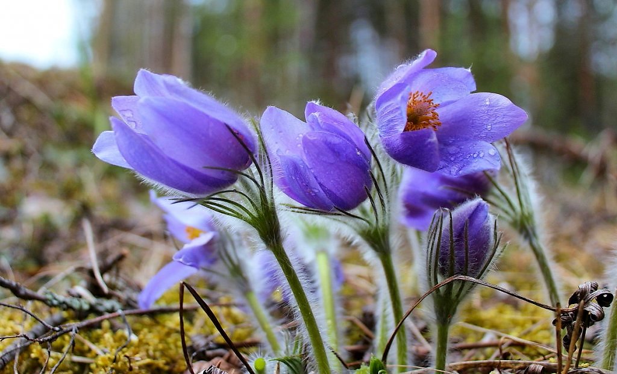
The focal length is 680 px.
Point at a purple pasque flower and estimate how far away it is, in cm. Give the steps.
Position in the image: (176, 136)
Edges: (110, 118), (250, 158)
Span in pixels = sqrt((250 - 110)^2 + (158 - 118)^2) = 146 px
True span: about 4.7 cm
Depth = focal length * true span / span in pixels = 680 * 4.7 / 146 = 21.9 cm
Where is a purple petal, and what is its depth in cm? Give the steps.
Position in the image: (161, 164)
Edges: (112, 126), (213, 191)
Span in pixels = sqrt((213 - 112)^2 + (191 - 126)^2) = 120 px
True span: about 3.8 cm
Depth = focal length * true span / span in pixels = 680 * 3.8 / 120 = 21.5 cm
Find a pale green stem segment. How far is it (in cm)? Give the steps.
Position in the image: (328, 296)
Edges: (322, 250), (335, 349)
Span in pixels = sqrt((335 - 322)^2 + (349 - 250)^2) = 100 px
True span: about 4.3 cm
Depth = focal length * true span / span in pixels = 680 * 4.3 / 100 = 29.2 cm
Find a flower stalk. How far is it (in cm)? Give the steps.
Position in the image: (524, 217)
Edges: (506, 140), (557, 304)
Span in pixels = sqrt((557 - 506)^2 + (304 - 140)^2) = 172 px
True span: about 7.3 cm
Depth = focal length * true span / span in pixels = 680 * 7.3 / 172 = 28.9 cm
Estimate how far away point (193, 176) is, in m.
0.218
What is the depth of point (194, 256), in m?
0.277
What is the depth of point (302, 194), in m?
0.224
